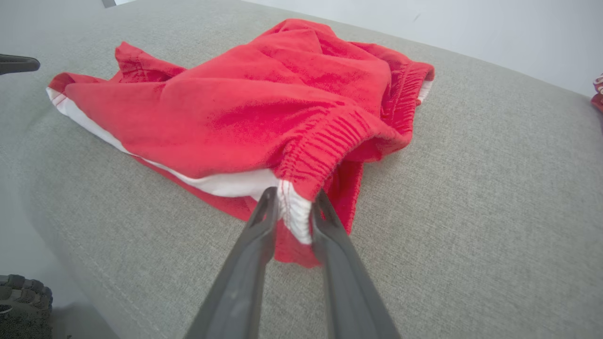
viewer distance to the point at (182, 306) (cm): 12.5
the point at (238, 84) observed depth (cm): 12.2
relative depth the point at (292, 52) wrt the garment seen at (263, 112) (cm): 2.9
the point at (226, 181) camera depth (cm): 12.9
depth at the point at (110, 37) (cm): 29.3
the point at (514, 59) camera depth (cm): 43.5
range the point at (238, 84) to the garment seen at (263, 112) (cm): 2.3
